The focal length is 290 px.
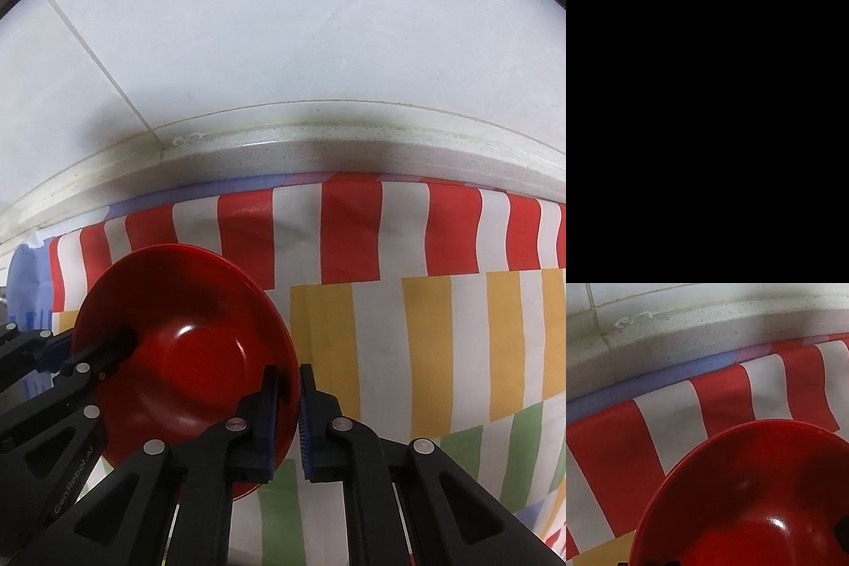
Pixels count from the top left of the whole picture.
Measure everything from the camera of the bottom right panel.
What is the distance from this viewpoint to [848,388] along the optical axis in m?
0.209

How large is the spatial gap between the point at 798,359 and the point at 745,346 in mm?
37

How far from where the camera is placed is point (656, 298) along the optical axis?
14.3 cm

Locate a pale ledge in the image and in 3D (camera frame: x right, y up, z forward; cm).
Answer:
(603, 342), at (-5.1, 4.5, 14.2)

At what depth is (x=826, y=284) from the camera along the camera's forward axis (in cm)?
18.6

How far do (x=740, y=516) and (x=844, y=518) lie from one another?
5.3 cm

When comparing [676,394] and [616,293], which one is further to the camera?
[676,394]

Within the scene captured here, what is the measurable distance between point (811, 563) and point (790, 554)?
0.042ft

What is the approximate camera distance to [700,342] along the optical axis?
169 mm

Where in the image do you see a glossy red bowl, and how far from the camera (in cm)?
[769,554], 13.3 cm

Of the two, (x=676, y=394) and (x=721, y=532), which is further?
(x=676, y=394)

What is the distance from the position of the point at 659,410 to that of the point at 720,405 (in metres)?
0.036

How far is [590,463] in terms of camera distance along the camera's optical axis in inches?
5.63

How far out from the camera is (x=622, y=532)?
0.463 ft

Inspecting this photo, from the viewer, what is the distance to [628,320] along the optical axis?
145mm

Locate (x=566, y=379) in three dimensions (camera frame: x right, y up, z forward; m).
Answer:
(-0.072, 0.027, 0.140)

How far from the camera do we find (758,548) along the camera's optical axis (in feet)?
0.436

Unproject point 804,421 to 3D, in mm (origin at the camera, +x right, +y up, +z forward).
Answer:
(66, 5, 191)
